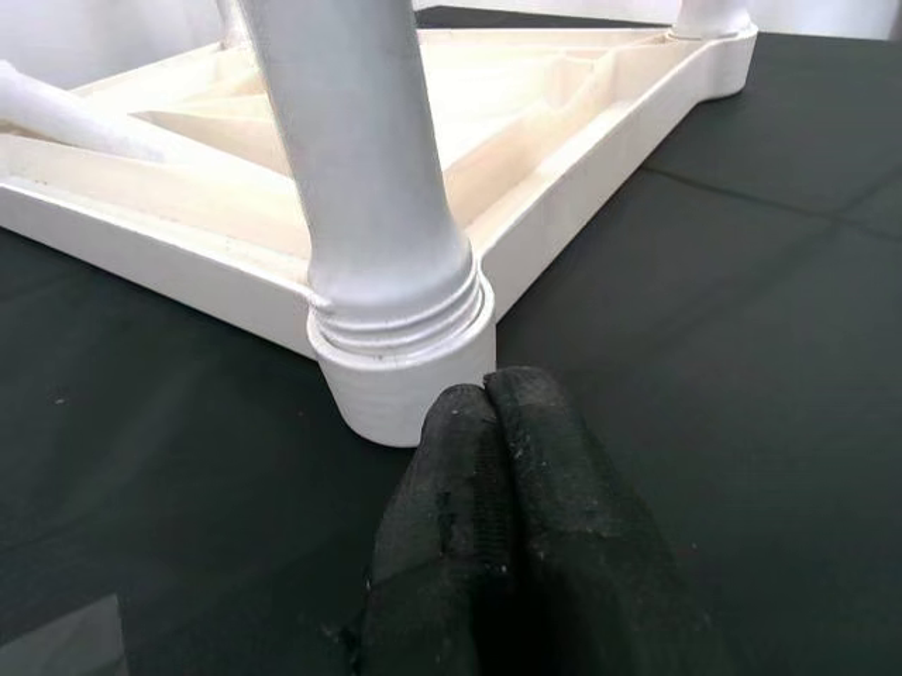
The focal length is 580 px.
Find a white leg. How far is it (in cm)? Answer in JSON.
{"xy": [691, 24], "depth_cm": 32.0}
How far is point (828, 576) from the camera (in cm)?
11.9
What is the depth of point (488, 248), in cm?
17.6
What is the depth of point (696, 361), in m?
0.176
